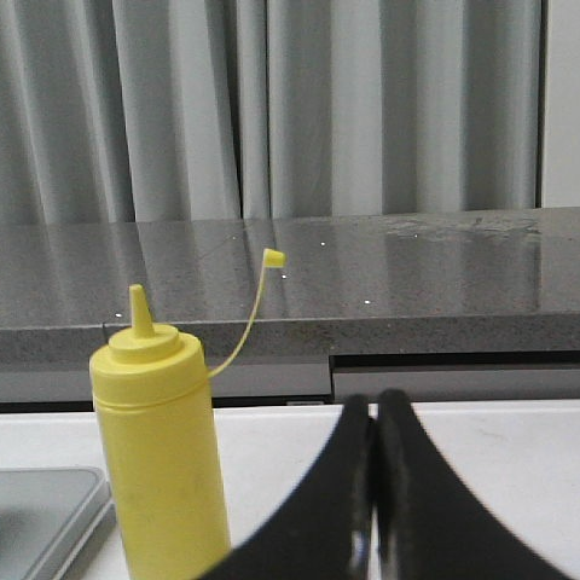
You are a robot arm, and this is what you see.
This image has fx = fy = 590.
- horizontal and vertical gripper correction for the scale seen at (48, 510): 23 cm to the left, 23 cm down
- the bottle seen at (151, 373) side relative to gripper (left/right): Left
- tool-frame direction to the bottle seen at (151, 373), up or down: Down
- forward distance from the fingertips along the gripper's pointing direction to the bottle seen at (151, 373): 18 cm
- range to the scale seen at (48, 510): 41 cm
